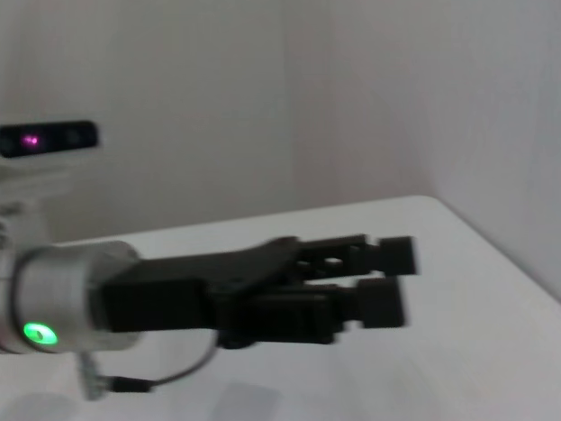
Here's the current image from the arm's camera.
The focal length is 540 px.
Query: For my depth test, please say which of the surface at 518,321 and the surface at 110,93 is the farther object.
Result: The surface at 110,93.
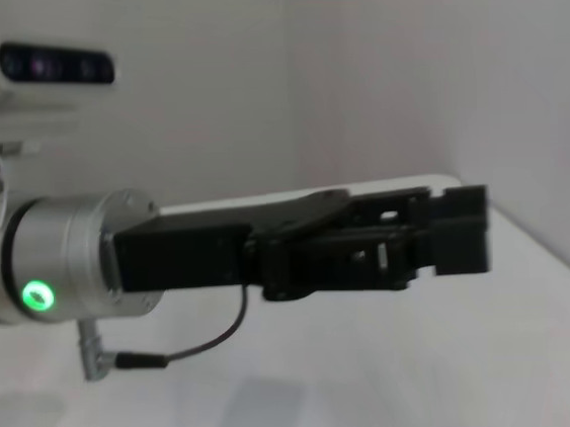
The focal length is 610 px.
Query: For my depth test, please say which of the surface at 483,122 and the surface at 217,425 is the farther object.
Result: The surface at 483,122.
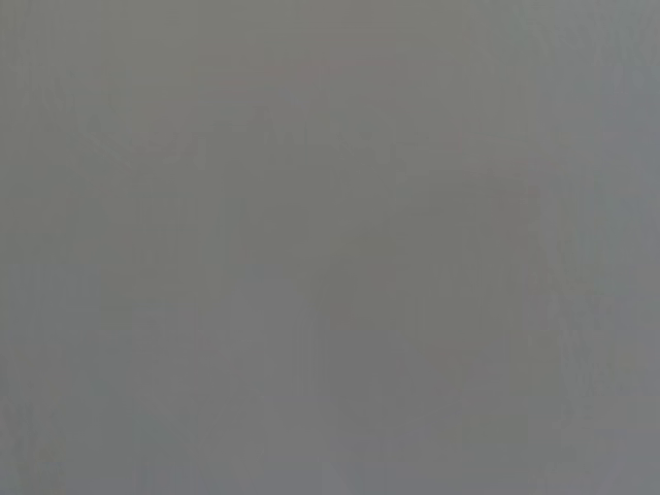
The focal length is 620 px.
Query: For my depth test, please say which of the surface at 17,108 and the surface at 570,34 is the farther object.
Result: The surface at 17,108.
